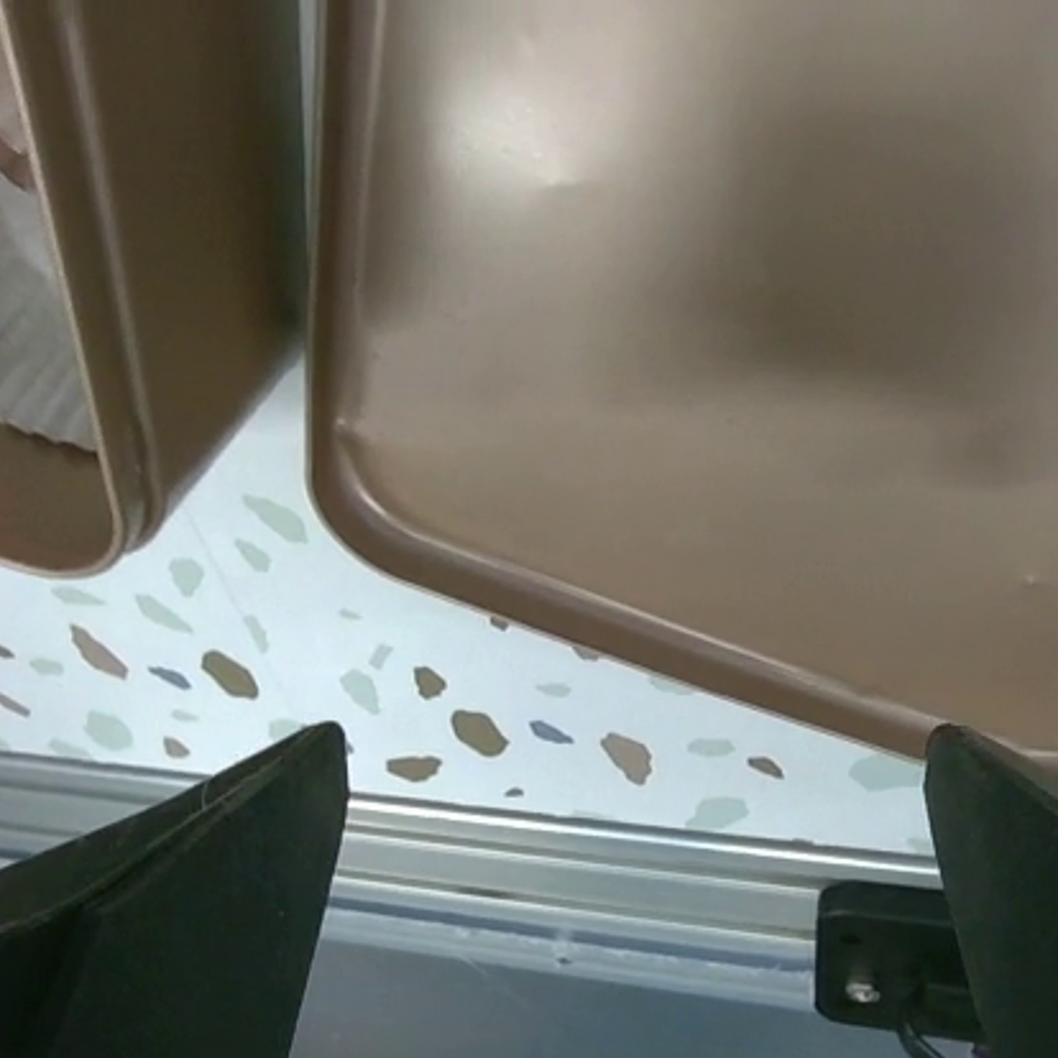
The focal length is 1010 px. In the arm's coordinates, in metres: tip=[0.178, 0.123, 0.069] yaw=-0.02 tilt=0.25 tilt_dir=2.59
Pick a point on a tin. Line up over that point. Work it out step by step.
Tin: pixel (90, 279)
Going straight down, the gripper lands at: (708, 495)
Gap right in the image ≈ -0.068 m
Gap up in the image ≈ 0.065 m
Image right, in the arm's axes = (cos(yaw), sin(yaw)) = (cos(-0.02), sin(-0.02)) = (1.000, -0.020)
Image up, in the arm's axes = (-sin(yaw), cos(yaw)) = (0.020, 1.000)
Move = gap right × image right + gap up × image up = -0.068 × (1.000, -0.020) + 0.065 × (0.020, 1.000) = (-0.067, 0.066) m
New position = tip + move = (0.178, 0.123) + (-0.067, 0.066) = (0.111, 0.189) m
Length of the move = √((-0.067)² + 0.066²) = 0.094 m
Already lined up (within 0.02 m)? 0.094 ≥ 0.02, so no
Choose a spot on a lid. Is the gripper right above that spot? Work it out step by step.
Lid: pixel (880, 333)
Going straight down, the gripper lands at: (708, 495)
Gap right in the image ≈ 0.027 m
Gap up in the image ≈ 0.038 m
Image right, in the arm's axes = (cos(yaw), sin(yaw)) = (cos(-0.02), sin(-0.02)) = (1.000, -0.020)
Image up, in the arm's axes = (-sin(yaw), cos(yaw)) = (0.020, 1.000)
Move = gap right × image right + gap up × image up = 0.027 × (1.000, -0.020) + 0.038 × (0.020, 1.000) = (0.028, 0.037) m
New position = tip + move = (0.178, 0.123) + (0.028, 0.037) = (0.206, 0.160) m
Length of the move = √(0.028² + 0.037²) = 0.046 m
Lined up (within 0.02 m)? 0.046 ≥ 0.02, so no
